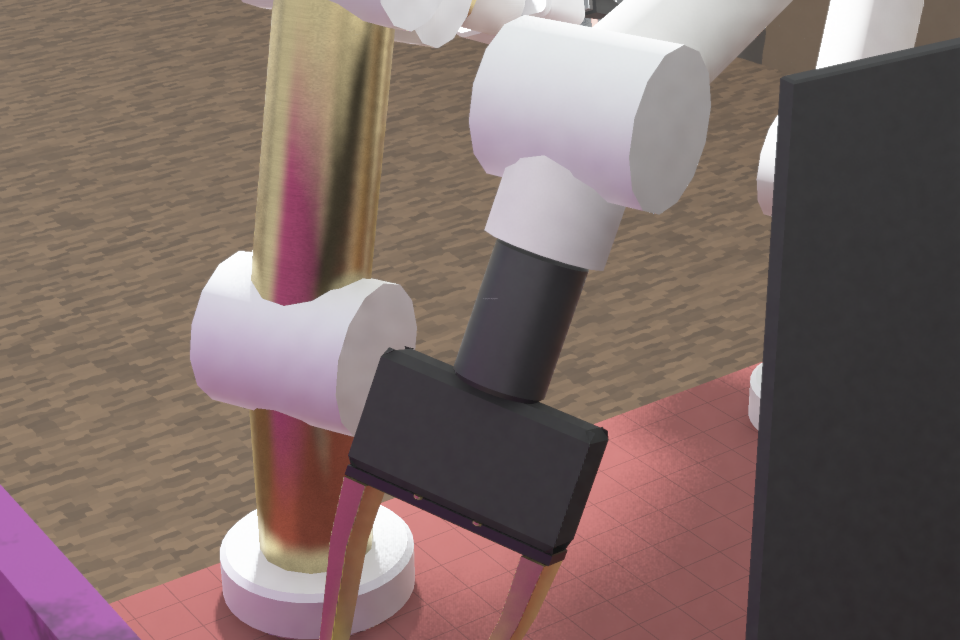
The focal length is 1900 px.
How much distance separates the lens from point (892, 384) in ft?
2.57

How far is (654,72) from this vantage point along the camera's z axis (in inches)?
34.36

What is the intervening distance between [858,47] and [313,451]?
0.47 meters

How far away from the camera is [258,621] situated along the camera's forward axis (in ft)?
3.89

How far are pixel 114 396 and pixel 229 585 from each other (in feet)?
5.95

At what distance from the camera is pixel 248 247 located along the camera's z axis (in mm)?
3457

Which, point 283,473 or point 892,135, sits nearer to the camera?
point 892,135

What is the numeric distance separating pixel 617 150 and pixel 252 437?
0.39 m

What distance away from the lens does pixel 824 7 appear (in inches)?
162.77

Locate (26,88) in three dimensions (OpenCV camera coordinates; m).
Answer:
(-1.011, -0.516, 4.238)

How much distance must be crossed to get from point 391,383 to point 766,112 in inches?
125.96

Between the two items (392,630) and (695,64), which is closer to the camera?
(695,64)

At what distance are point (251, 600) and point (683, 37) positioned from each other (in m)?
0.46

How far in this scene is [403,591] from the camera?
1206mm

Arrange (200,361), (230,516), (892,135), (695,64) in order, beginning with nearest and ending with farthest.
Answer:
(892,135)
(695,64)
(200,361)
(230,516)

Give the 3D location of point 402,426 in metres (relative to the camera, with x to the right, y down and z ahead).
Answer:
(-0.039, 0.053, 0.951)

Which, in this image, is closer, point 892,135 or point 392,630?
point 892,135

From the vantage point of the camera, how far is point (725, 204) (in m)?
3.61

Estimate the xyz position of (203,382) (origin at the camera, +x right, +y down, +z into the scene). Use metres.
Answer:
(-0.167, 0.038, 1.149)

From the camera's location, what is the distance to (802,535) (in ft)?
2.60

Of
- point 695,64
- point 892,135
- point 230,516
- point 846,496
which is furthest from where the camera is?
point 230,516

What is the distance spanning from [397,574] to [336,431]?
11.7 centimetres

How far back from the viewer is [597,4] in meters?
1.37
